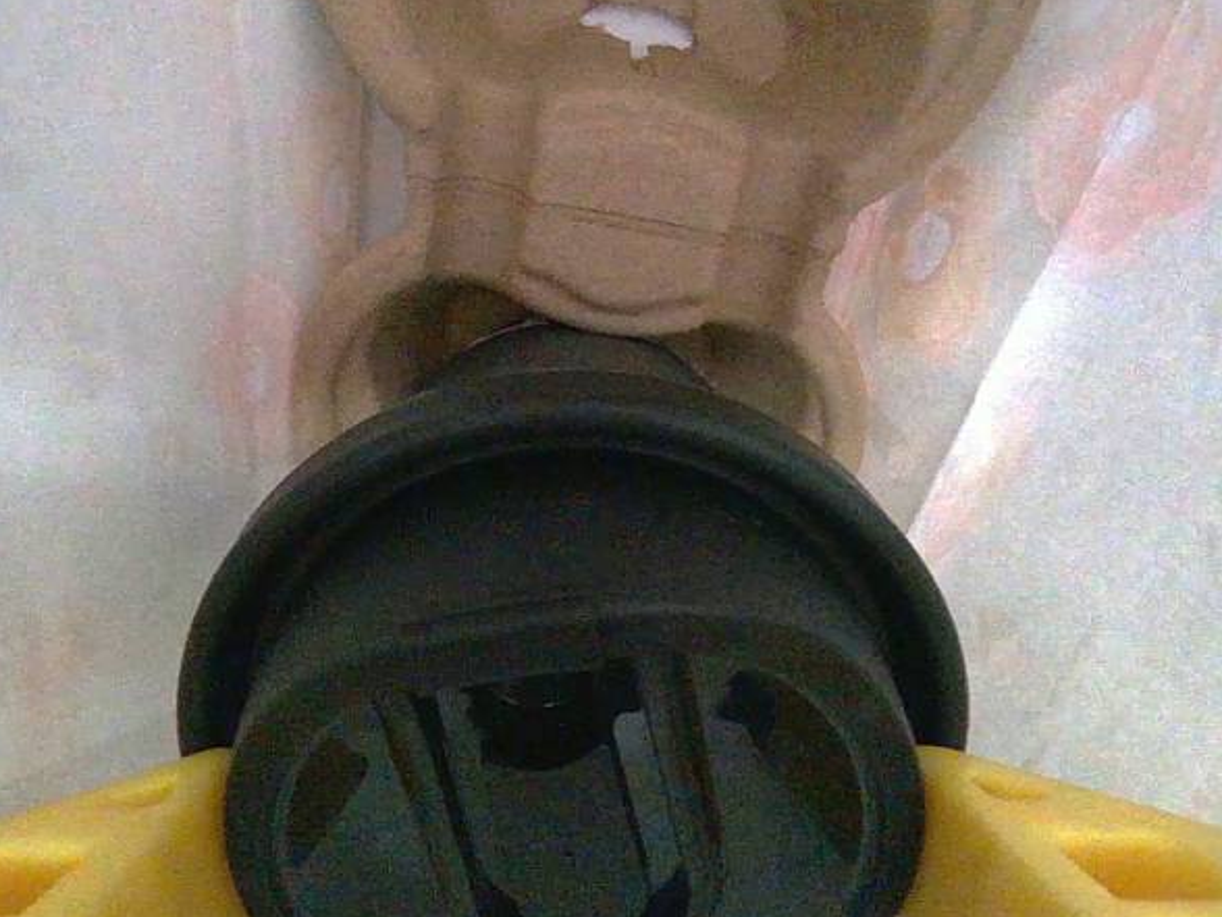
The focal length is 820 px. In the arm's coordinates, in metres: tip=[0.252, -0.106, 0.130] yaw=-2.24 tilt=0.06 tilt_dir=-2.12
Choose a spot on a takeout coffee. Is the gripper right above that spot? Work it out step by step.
Takeout coffee: pixel (570, 678)
Where the gripper would land: (574, 794)
Offset right in the image ≈ -0.001 m
Offset up in the image ≈ 0.022 m
Image right, in the arm's axes = (cos(yaw), sin(yaw)) = (cos(-2.24), sin(-2.24)) = (-0.620, -0.784)
Image up, in the arm's axes = (-sin(yaw), cos(yaw)) = (0.784, -0.620)
Move = offset right × image right + offset up × image up = -0.001 × (-0.620, -0.784) + 0.022 × (0.784, -0.620) = (0.018, -0.013) m
Goal = tip + move = (0.252, -0.106) + (0.018, -0.013) = (0.270, -0.119) m
Length of the move = √(0.018² + (-0.013)²) = 0.022 m
Lined up (within 0.02 m)? 0.022 ≥ 0.02, so no
